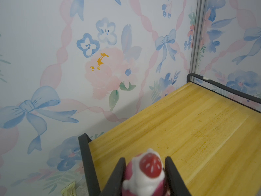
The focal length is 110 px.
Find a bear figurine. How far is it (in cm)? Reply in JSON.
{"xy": [147, 171], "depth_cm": 6.5}
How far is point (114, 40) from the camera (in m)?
0.38
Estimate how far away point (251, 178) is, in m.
0.14
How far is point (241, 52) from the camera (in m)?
0.54
